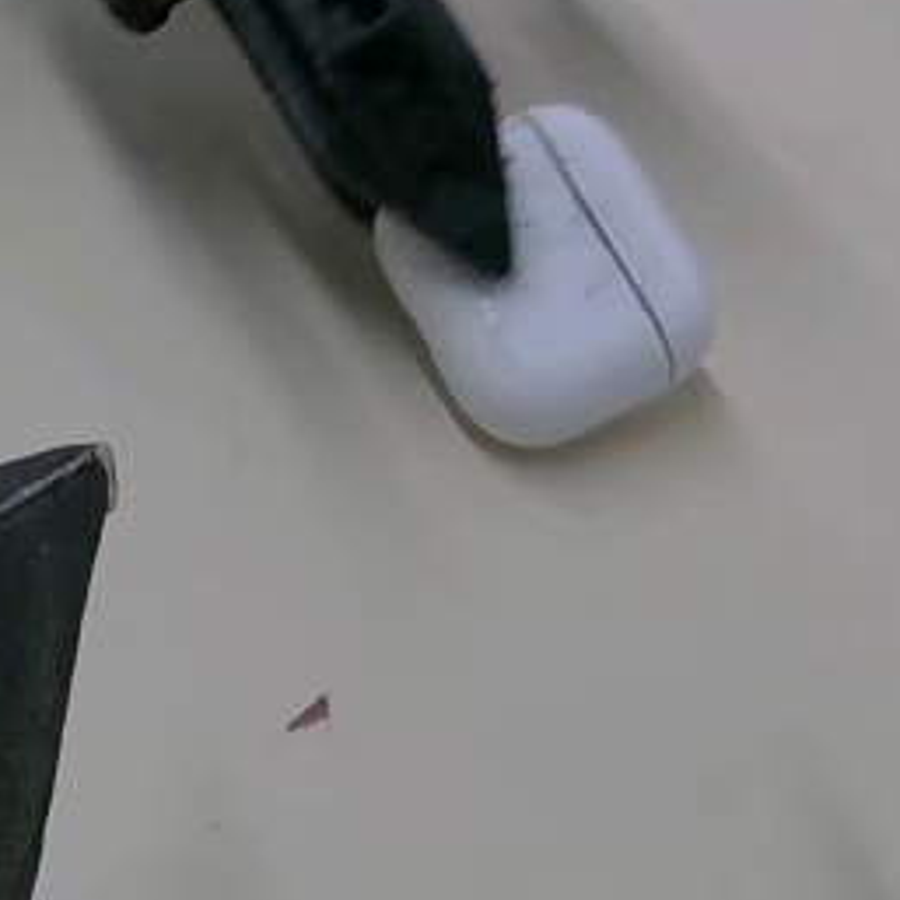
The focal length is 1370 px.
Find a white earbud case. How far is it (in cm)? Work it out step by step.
Location: (562, 323)
Opposite edges: (425, 346), (667, 212)
Apparent span = √((667 − 425)² + (346 − 212)²) = 277 px
True span ≈ 4.7 cm
Distance = focal length × true span ÷ apparent span = 1370 × 4.7 ÷ 277 = 23.2 cm
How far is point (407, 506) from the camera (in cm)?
20.3
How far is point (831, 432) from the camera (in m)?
0.229
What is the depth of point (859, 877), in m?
0.176
